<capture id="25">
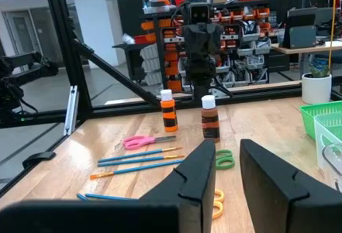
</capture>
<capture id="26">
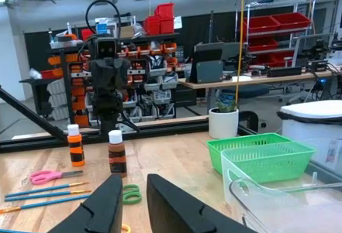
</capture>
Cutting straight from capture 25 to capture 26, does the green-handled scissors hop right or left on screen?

left

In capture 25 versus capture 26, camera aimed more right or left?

left

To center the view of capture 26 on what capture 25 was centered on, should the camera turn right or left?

left

